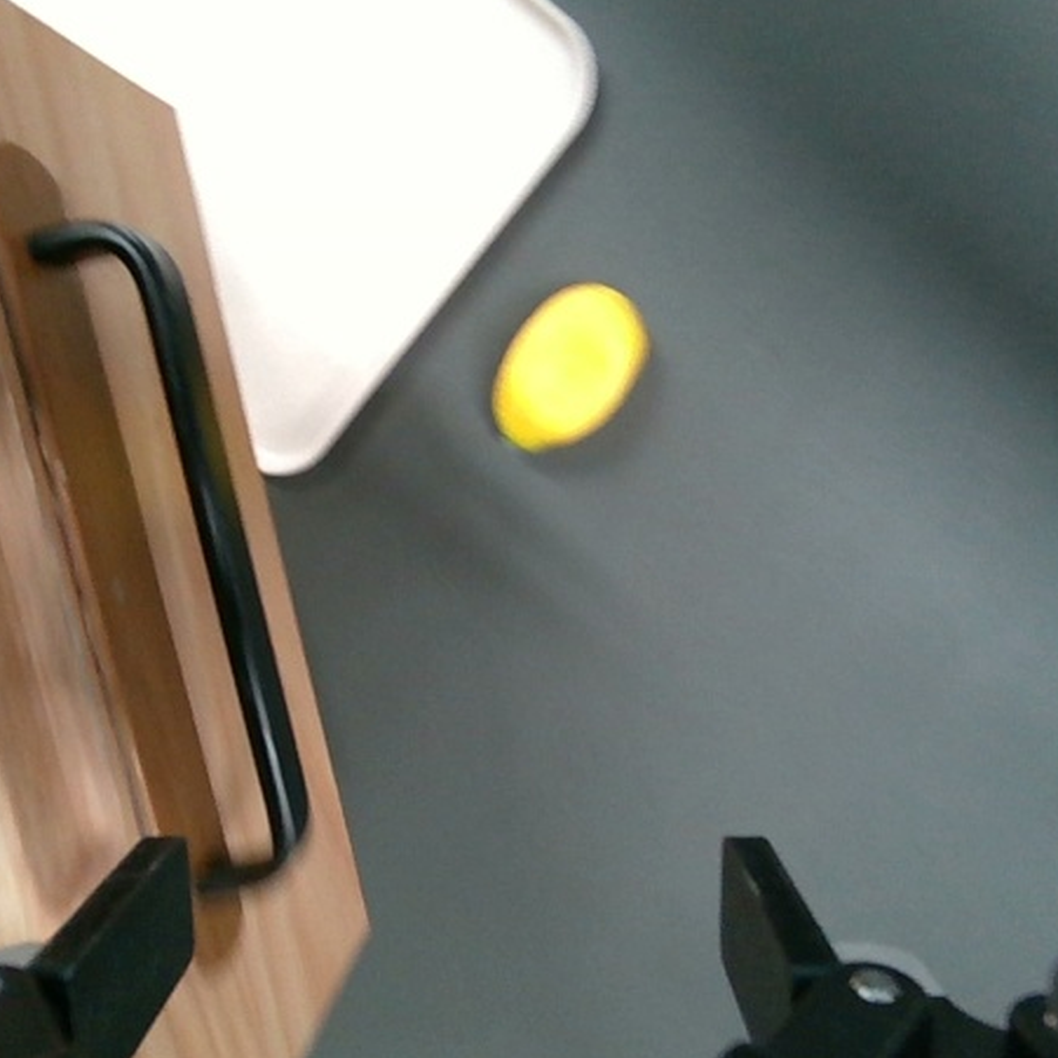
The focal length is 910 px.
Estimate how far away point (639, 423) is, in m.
0.456
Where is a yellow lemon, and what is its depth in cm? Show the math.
Pixel: (568, 367)
Edges: (516, 447), (620, 291)
Span in pixels = √((620 - 516)² + (447 - 291)²) = 187 px
Physical span ≈ 8.7 cm
Depth = focal length × physical span / span in pixels = 910 × 8.7 / 187 = 42.3 cm
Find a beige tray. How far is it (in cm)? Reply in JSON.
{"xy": [329, 167], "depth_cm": 45.4}
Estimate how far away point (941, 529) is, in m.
0.443
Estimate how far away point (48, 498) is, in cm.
15.8
